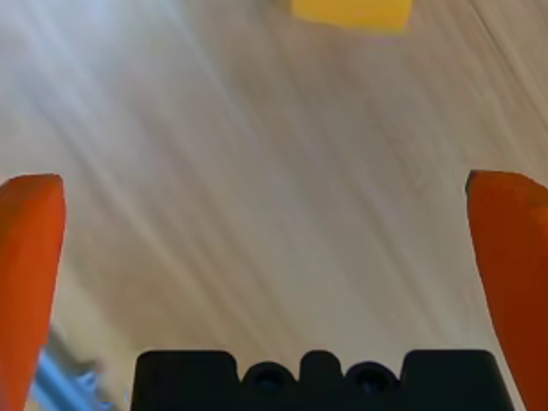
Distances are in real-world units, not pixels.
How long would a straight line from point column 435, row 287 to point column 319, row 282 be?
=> 50 mm
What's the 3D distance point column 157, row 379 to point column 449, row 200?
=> 233 mm
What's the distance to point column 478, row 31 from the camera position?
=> 273 mm
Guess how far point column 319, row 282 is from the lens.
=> 301 mm
